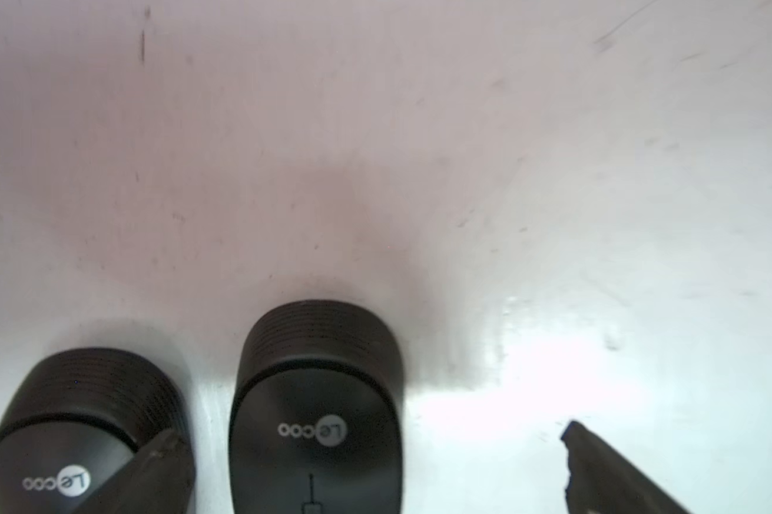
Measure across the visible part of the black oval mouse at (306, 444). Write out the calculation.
Physical span ~ 5.6 cm
Opposite edges: (228, 443), (402, 446)
Span in pixels = sqrt((402 - 228)**2 + (446 - 443)**2) = 174 px
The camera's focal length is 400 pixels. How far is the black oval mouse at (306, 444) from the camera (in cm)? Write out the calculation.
Depth = focal length * physical span / span in pixels = 400 * 5.6 / 174 = 12.9 cm
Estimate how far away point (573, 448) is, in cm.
9.3
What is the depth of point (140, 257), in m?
0.146
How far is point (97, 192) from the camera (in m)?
0.144
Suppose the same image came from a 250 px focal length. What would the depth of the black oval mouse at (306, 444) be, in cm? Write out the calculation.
Depth = focal length * physical span / span in pixels = 250 * 5.6 / 174 = 8.0 cm
